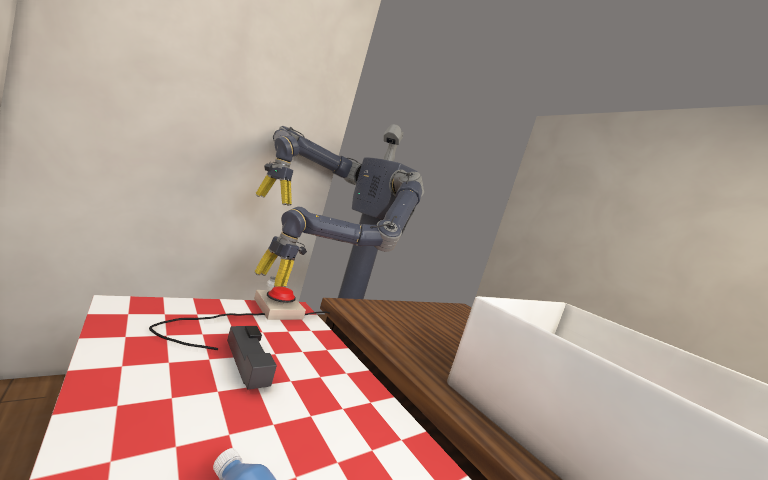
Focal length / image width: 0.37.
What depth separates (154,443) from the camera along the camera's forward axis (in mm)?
461

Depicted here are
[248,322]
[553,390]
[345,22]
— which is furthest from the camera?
[345,22]

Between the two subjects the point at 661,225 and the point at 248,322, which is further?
the point at 661,225

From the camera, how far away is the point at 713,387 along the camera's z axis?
91.7 centimetres

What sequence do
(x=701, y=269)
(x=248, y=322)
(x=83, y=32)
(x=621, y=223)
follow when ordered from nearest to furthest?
(x=248, y=322), (x=83, y=32), (x=701, y=269), (x=621, y=223)

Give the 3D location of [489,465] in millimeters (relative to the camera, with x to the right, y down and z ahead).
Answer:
(223, 476, 649)

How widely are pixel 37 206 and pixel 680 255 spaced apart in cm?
358.0

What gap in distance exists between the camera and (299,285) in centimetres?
197.0

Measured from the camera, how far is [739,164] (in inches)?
79.28

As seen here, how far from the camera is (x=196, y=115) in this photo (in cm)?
142.5

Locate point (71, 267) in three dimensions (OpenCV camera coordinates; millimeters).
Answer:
(-1331, 117, 1309)

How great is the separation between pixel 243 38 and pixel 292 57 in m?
0.238

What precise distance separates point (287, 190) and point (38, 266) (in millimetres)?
1044

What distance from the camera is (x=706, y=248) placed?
2.068 m

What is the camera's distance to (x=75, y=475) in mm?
391

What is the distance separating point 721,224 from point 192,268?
326.0 centimetres

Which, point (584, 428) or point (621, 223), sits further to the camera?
point (621, 223)

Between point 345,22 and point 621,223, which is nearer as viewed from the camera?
point 345,22

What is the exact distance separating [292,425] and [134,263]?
1.336 m

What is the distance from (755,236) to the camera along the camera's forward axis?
6.282 feet

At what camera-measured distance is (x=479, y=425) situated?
73.9cm

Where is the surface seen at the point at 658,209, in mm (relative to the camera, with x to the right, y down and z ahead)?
(2045, -227, 2289)

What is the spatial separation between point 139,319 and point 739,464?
3.895 feet
